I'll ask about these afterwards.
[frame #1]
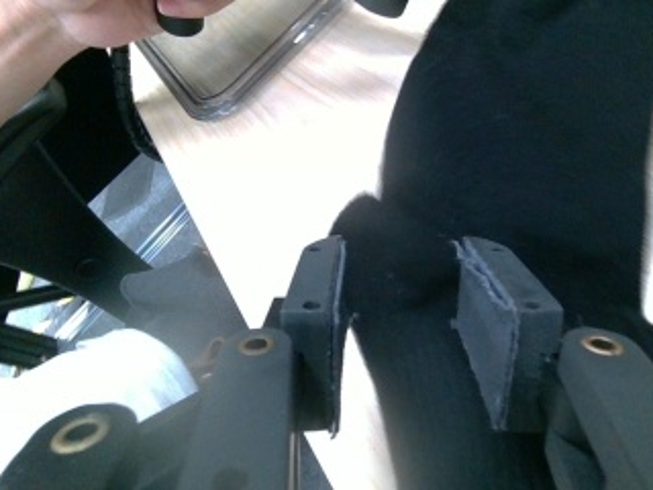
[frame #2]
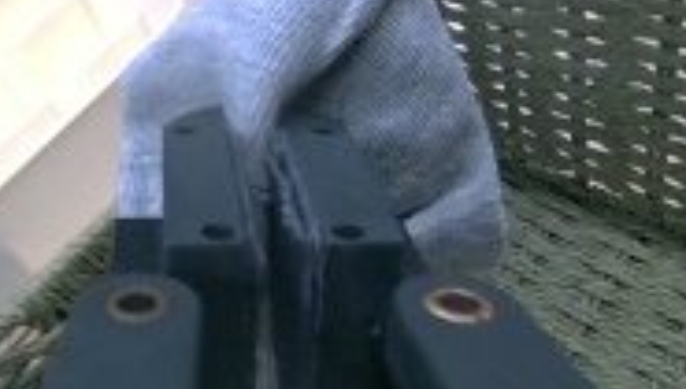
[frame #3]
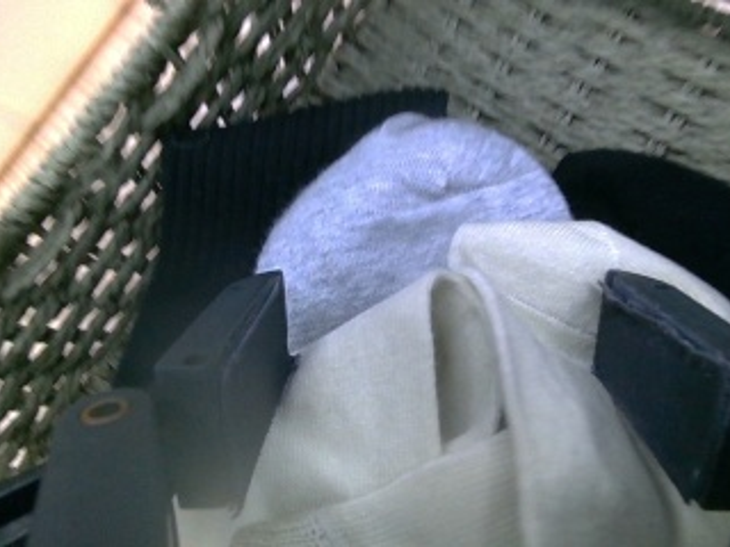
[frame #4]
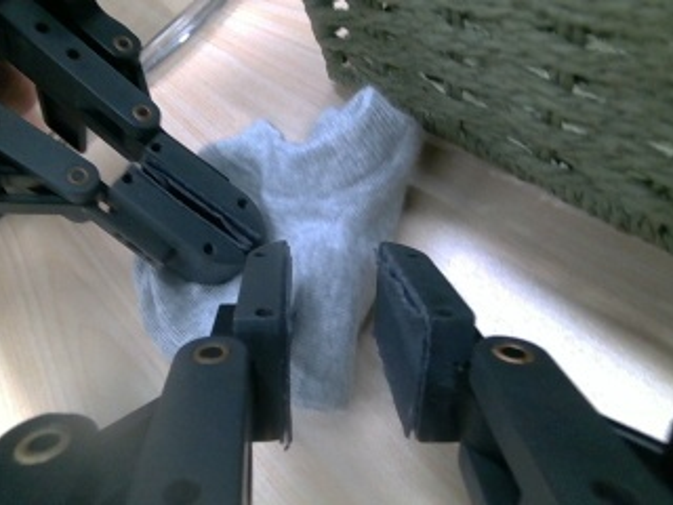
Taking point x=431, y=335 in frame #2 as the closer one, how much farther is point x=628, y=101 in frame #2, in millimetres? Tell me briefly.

Just about 202 mm.

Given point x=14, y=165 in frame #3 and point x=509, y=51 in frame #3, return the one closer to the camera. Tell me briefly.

Point x=509, y=51 in frame #3 is in front.

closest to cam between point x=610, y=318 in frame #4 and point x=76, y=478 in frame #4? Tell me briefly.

The closer one is point x=76, y=478 in frame #4.

